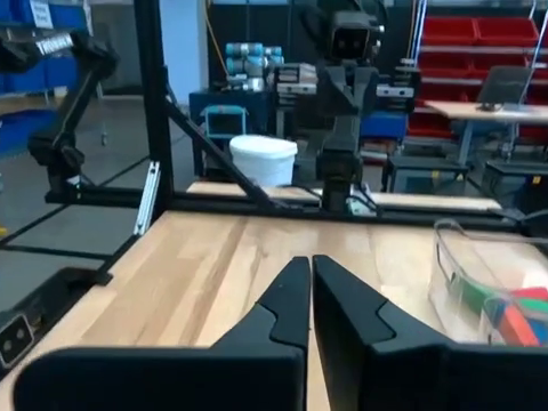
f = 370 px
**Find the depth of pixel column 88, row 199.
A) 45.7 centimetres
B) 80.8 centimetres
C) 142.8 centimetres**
B

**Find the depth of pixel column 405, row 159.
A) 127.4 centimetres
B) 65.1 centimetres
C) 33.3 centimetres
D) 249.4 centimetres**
D

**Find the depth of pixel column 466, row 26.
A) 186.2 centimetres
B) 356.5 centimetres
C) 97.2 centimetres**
B

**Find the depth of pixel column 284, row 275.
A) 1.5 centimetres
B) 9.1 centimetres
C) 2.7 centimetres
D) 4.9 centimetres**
B

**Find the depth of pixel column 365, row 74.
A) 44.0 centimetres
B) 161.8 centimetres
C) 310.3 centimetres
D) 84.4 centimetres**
A

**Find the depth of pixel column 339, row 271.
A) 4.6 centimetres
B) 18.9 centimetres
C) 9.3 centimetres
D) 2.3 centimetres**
C

